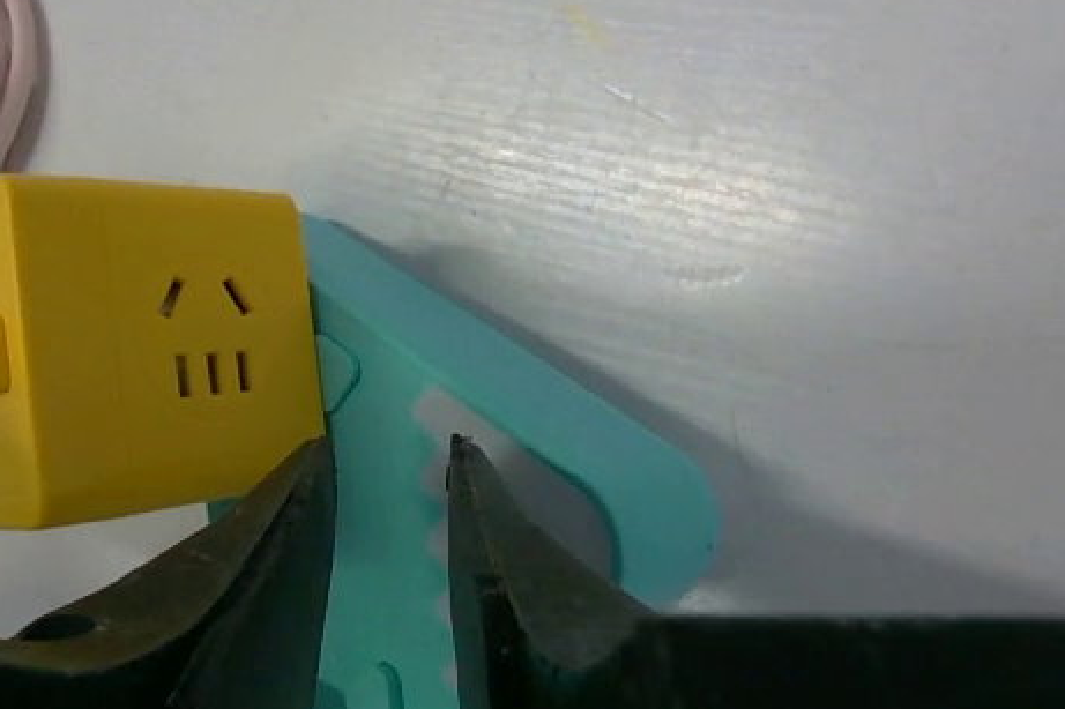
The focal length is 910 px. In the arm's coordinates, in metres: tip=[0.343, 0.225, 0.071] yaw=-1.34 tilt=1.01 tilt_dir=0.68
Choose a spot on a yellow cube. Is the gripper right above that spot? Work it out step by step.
Yellow cube: at (116, 331)
Going straight down, the gripper lands at: (442, 453)
Offset right in the image ≈ -0.036 m
Offset up in the image ≈ 0.022 m
Image right, in the arm's axes = (cos(yaw), sin(yaw)) = (cos(-1.34), sin(-1.34)) = (0.229, -0.973)
Image up, in the arm's axes = (-sin(yaw), cos(yaw)) = (0.973, 0.229)
Move = offset right * image right + offset up * image up = -0.036 * (0.229, -0.973) + 0.022 * (0.973, 0.229) = (0.013, 0.040) m
Goal = tip + move = (0.343, 0.225) + (0.013, 0.040) = (0.356, 0.265) m
Distance to move = sqrt(0.013^2 + 0.040^2) = 0.042 m
Lined up (within 0.02 m)? 0.042 >= 0.02, so no
